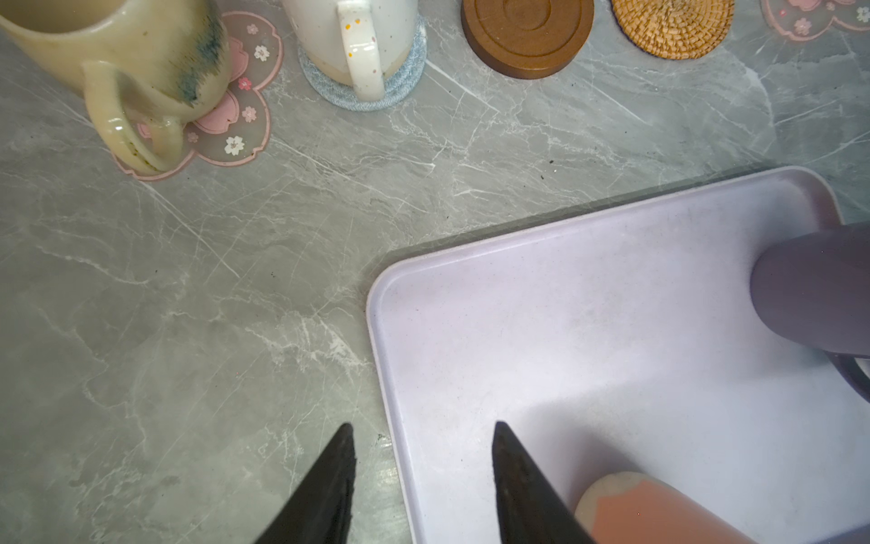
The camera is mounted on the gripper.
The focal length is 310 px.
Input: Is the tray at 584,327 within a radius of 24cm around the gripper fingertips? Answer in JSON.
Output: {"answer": true}
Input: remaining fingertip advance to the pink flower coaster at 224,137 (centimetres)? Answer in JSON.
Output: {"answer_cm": 19.5}
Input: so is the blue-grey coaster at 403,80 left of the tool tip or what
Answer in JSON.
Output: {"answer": true}
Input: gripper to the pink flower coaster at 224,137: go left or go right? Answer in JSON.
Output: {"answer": "left"}
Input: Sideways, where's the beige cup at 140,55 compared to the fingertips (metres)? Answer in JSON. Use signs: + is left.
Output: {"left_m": 0.149}
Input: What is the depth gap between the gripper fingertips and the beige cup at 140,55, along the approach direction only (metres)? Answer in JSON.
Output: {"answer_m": 0.134}
